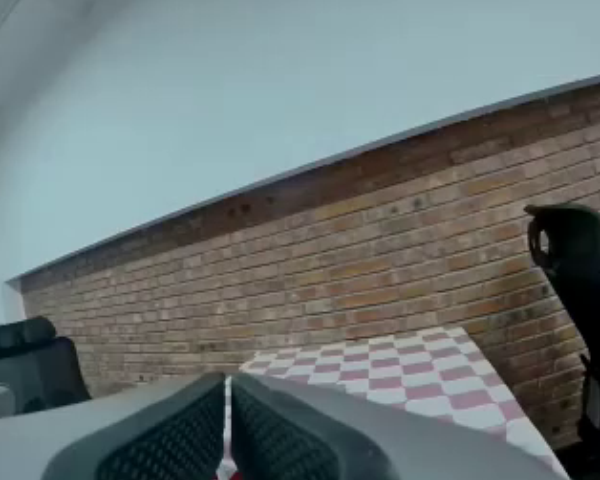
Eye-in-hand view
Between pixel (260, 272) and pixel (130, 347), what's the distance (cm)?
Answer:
94.8
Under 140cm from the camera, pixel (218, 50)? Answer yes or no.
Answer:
yes
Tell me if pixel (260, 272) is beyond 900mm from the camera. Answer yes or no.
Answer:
yes
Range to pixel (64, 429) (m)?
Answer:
0.050
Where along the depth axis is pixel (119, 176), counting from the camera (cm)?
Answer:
123.7
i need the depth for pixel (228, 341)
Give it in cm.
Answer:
125.3
